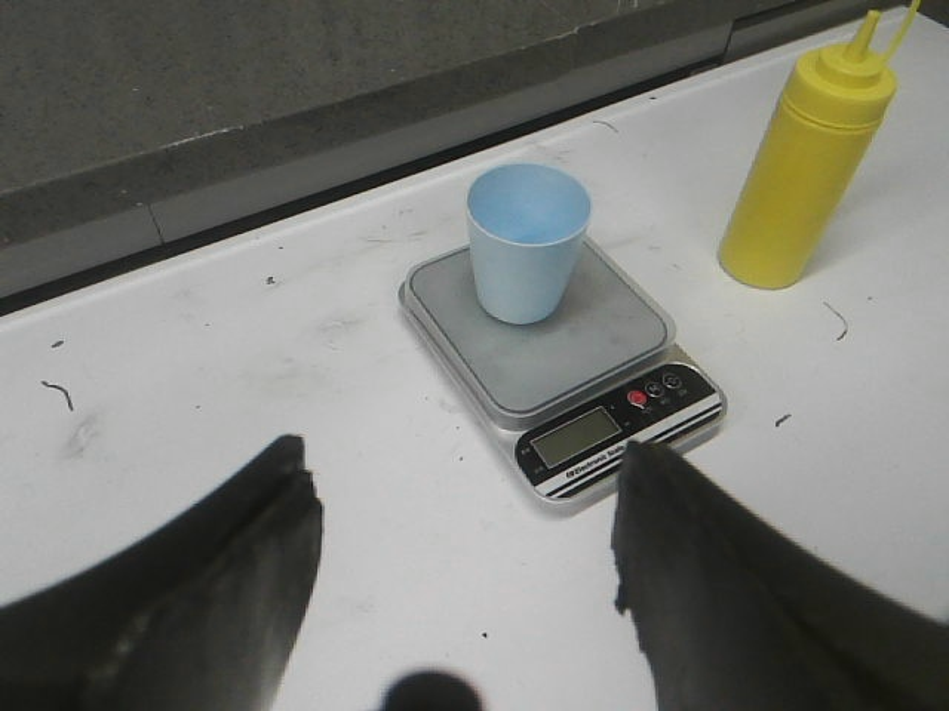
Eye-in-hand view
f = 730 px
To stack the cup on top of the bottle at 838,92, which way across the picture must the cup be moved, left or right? right
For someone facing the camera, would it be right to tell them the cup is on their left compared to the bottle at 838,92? no
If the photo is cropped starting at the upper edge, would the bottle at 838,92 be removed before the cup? yes
